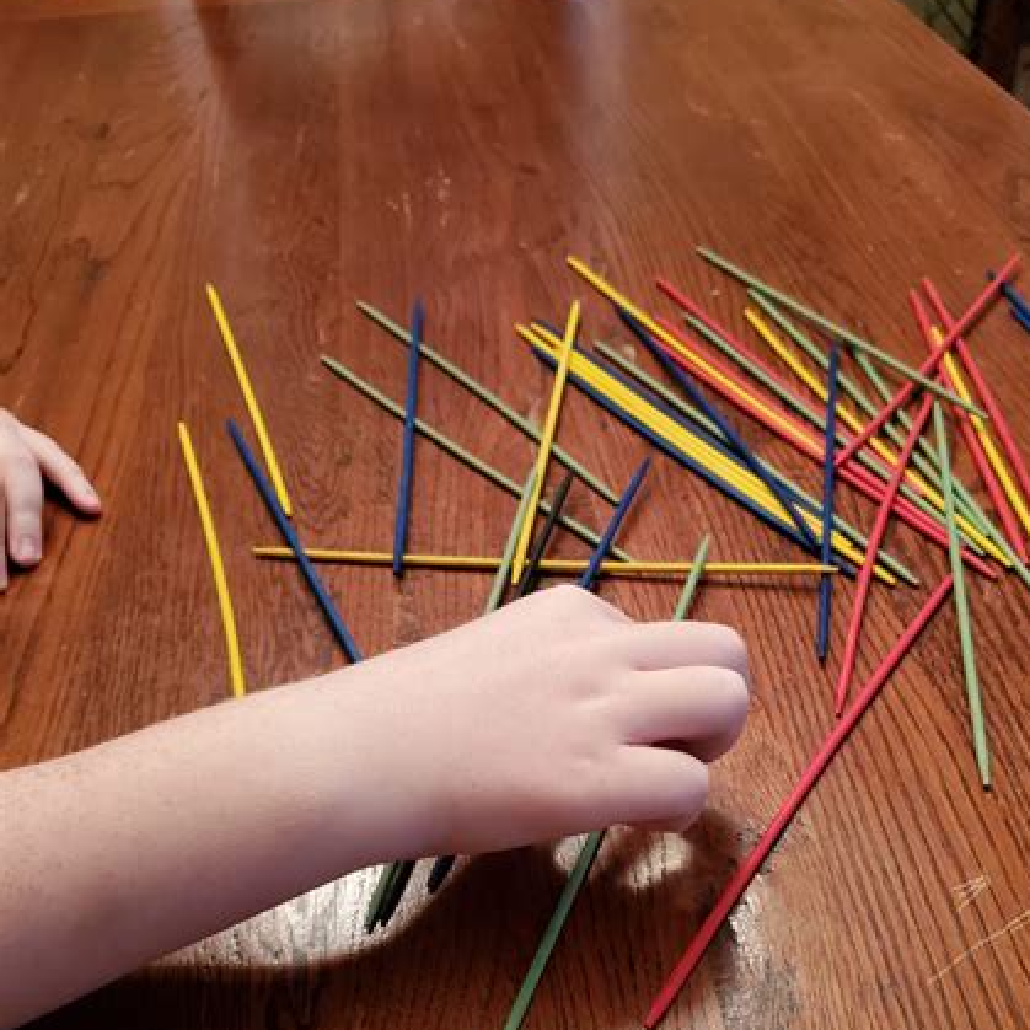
> Can you estimate how far the yellow stick located at 497,561 is from the green stick located at 578,861?
12.3 cm
> how far away is the green stick located at 578,861 from the camera in this shot
41.0 cm
> Give me the direct distance from the spot at pixel 74,706 to the blue stick located at 672,451.
21.4 cm
> Identify the one closer to the camera: the spot at pixel 883,288 or the blue stick located at 672,451.
the blue stick located at 672,451
> Find the distance between the spot at pixel 955,298 and the camera.
61.5 cm
> Say the depth of the spot at pixel 74,706.
45.5 cm
